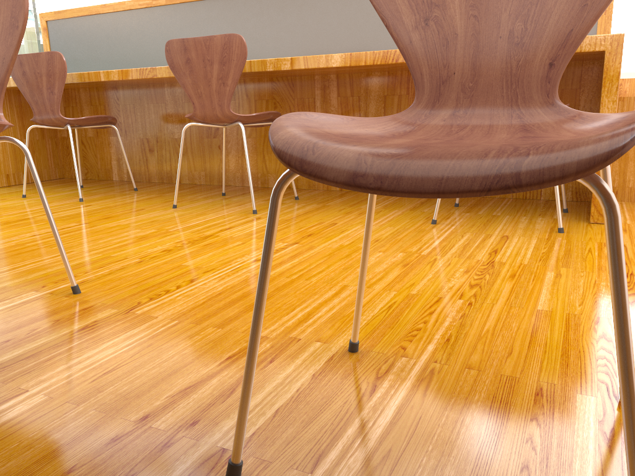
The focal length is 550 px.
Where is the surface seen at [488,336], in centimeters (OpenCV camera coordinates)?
(30, 18, 98)

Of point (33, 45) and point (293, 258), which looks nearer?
point (293, 258)

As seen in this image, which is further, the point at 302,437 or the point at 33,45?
the point at 33,45

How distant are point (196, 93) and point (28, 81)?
972 mm

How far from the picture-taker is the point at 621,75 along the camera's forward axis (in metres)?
4.31

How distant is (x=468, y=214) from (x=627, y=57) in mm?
7580

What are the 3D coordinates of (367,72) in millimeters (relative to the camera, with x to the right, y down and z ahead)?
(227, -755, 2504)

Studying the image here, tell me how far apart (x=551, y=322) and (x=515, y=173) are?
70cm

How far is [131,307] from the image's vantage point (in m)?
1.18

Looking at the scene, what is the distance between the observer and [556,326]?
1016 mm

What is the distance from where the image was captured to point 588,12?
0.65 m

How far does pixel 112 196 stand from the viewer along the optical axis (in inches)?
108

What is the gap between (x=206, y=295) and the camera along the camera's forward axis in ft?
4.07

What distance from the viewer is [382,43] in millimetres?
2534

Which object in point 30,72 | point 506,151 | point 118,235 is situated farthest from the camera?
point 30,72

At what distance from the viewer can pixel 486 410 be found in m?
0.75

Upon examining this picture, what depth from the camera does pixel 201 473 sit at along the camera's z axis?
2.07 feet

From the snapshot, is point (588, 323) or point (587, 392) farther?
point (588, 323)

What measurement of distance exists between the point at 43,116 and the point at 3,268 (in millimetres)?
1403

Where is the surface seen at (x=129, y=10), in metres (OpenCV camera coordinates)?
(-1.07, -1.29, 3.12)

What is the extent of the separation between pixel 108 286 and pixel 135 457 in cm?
73

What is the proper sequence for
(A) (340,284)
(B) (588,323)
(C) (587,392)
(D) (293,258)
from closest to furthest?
(C) (587,392)
(B) (588,323)
(A) (340,284)
(D) (293,258)

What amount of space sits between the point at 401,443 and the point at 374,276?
69cm
